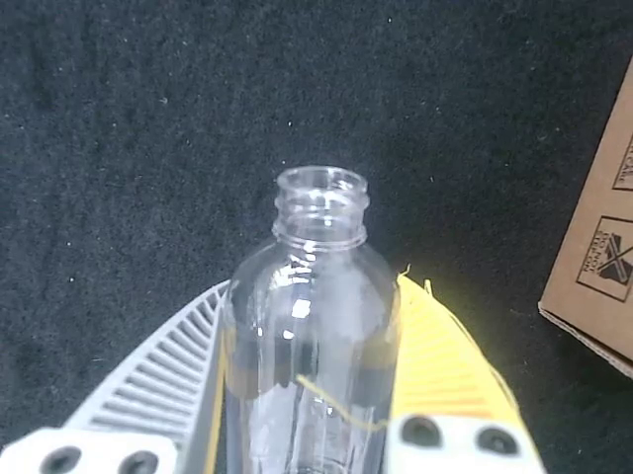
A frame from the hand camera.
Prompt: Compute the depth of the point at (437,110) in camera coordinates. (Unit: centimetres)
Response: It's roughly 15.4 centimetres from the lens.

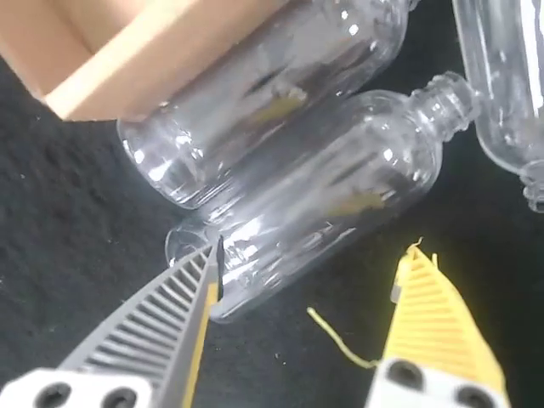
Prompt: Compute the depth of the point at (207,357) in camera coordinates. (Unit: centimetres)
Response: It's roughly 17.7 centimetres from the lens.

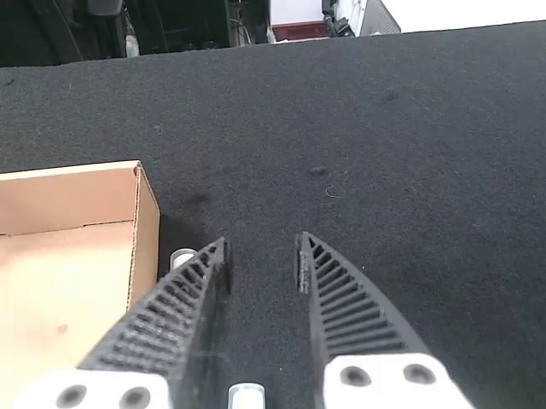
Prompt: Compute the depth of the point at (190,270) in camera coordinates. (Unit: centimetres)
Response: It's roughly 11.4 centimetres from the lens.

